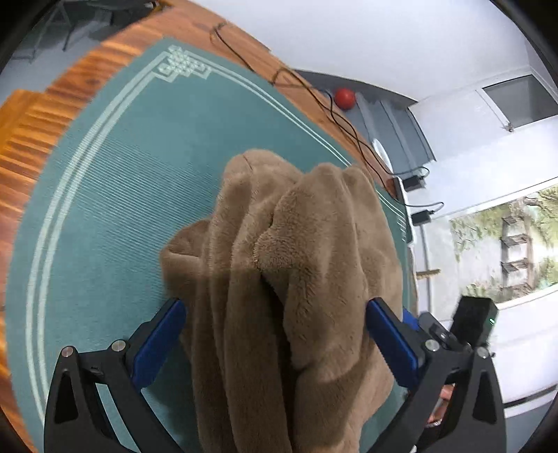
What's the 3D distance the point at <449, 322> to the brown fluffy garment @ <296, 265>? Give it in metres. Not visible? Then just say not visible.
I get 1.508 metres.
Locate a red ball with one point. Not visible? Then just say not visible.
<345, 98>
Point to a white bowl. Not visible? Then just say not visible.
not visible
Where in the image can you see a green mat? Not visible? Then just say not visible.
<115, 195>
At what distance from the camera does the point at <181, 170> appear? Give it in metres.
Around 0.168 metres.
